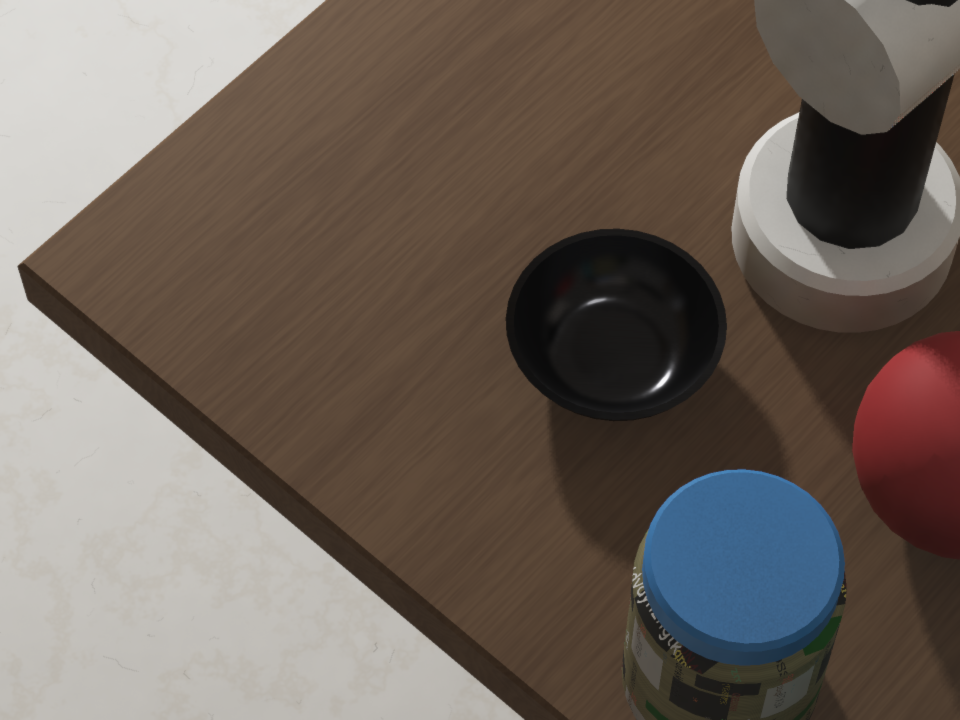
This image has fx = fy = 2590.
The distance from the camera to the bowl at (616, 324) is 38.3 in.
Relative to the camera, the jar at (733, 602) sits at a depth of 31.9 in.
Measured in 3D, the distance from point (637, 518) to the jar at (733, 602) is 5.1 in.
